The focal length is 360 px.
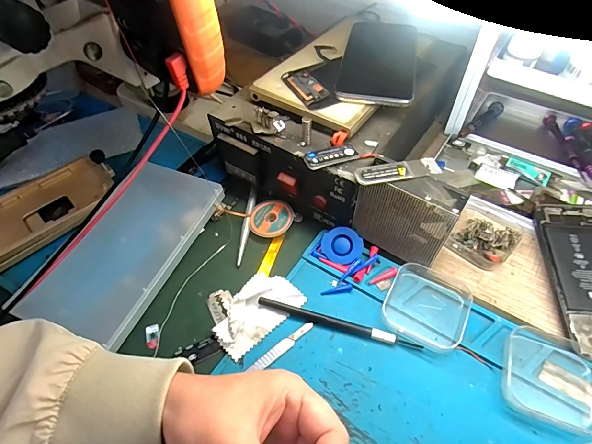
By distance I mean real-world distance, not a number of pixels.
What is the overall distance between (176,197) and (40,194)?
162mm

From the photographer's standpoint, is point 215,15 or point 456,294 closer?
point 215,15

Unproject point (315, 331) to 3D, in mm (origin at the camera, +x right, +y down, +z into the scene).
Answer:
(17, 92, 296)

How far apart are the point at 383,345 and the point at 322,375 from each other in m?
0.055

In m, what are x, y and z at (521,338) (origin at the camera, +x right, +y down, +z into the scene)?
(0.178, 0.092, 0.280)

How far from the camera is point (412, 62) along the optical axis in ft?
1.107

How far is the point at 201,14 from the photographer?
23.4cm

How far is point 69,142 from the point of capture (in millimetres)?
443

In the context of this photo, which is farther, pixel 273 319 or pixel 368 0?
pixel 368 0

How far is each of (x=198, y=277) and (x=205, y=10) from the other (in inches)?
8.57

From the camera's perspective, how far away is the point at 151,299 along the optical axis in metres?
0.311

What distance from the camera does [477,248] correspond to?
13.33 inches

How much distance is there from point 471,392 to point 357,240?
0.147m

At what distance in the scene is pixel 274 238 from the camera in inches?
13.99

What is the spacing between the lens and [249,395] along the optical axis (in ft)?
0.680

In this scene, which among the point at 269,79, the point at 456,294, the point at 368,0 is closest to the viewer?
the point at 456,294

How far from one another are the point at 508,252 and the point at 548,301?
0.170 ft

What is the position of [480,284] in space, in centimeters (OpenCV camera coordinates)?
(16.8, 5.7, 32.3)

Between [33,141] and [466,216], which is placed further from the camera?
[33,141]

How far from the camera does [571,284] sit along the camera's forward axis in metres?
0.303

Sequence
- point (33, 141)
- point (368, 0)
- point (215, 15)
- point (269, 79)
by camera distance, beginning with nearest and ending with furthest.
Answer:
point (215, 15), point (269, 79), point (33, 141), point (368, 0)

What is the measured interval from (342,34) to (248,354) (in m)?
0.338

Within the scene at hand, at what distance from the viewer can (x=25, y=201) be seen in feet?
1.248
